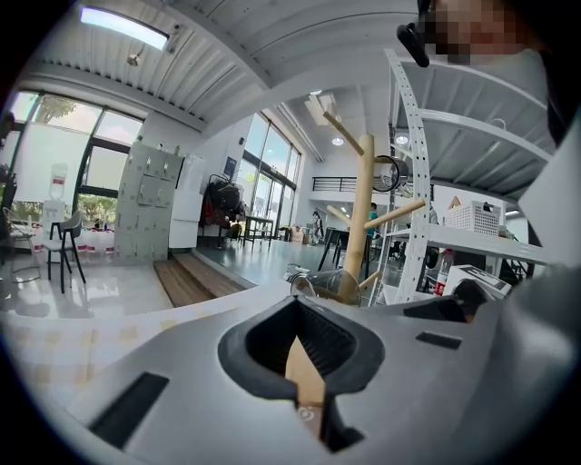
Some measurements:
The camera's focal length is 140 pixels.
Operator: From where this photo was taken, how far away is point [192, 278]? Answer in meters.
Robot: 1.421 m
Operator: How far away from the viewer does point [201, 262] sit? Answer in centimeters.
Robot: 189.0 cm
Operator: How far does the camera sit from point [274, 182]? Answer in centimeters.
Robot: 512.6 cm
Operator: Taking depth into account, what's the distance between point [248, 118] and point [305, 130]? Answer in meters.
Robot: 2.789 m
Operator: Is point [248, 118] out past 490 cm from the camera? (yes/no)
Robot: no
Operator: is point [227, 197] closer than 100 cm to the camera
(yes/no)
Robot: no
